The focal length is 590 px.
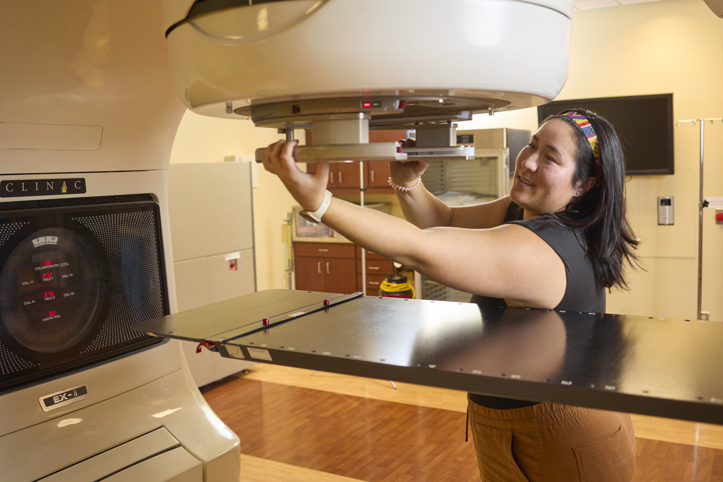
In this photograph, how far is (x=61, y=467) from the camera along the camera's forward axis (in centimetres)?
115

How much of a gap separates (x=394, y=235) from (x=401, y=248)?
24 mm

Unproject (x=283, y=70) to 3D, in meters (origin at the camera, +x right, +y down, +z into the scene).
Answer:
(-0.09, -0.19, 0.67)

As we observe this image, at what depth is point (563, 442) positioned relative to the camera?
47.1 inches

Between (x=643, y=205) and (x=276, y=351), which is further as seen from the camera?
(x=643, y=205)

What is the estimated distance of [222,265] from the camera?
417 cm

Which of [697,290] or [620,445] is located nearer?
[620,445]

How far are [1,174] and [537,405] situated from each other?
1.12 meters

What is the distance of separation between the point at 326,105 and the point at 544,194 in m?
0.69

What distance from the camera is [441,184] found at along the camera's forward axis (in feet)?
16.5

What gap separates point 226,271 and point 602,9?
3757 millimetres

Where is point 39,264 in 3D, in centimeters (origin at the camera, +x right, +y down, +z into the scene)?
(-63, 5, 117)

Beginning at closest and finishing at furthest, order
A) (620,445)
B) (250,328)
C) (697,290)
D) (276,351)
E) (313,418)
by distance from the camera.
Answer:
1. (276,351)
2. (250,328)
3. (620,445)
4. (313,418)
5. (697,290)

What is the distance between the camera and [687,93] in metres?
4.80

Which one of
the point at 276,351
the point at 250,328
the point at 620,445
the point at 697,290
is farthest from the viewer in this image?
the point at 697,290

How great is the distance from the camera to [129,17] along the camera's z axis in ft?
3.57

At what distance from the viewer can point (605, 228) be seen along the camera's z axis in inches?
49.6

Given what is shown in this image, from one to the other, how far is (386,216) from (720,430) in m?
3.16

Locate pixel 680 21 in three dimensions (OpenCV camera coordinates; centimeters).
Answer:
(256, -177, 476)

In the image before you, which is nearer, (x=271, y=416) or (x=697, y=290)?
(x=271, y=416)

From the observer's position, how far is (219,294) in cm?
418

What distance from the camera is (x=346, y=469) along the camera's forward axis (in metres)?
2.92

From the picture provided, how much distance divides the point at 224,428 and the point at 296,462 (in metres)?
1.73
